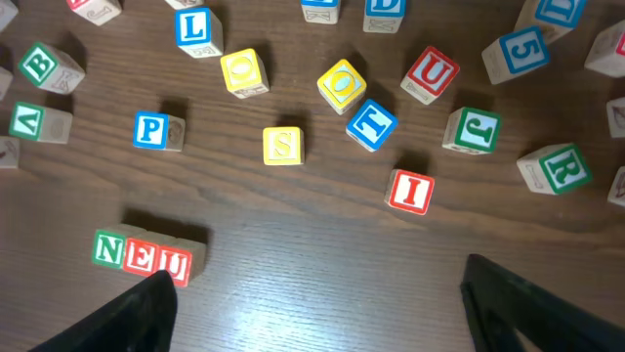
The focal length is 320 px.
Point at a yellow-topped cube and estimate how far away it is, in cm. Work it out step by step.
Position in the image: (241, 64)
Edges: (224, 79), (264, 68)
Span in pixels = √((264 − 224)² + (79 − 68)²) = 41 px
Physical span ≈ 3.4 cm
Depth = focal length × physical span / span in pixels = 320 × 3.4 / 41 = 26.5 cm
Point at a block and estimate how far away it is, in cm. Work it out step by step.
Position in the image: (433, 72)
Edges: (414, 64), (445, 88)
Span in pixels = √((445 − 414)² + (88 − 64)²) = 39 px
Physical span ≈ 3.1 cm
Depth = focal length × physical span / span in pixels = 320 × 3.1 / 39 = 25.4 cm
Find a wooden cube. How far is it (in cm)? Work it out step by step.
Position in the image: (49, 67)
Edges: (38, 86), (65, 52)
Span in pixels = √((65 − 38)² + (86 − 52)²) = 43 px
Physical span ≈ 3.9 cm
Depth = focal length × physical span / span in pixels = 320 × 3.9 / 43 = 29.0 cm
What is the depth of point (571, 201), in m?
0.261
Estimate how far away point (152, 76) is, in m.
0.298
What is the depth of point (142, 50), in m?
0.299
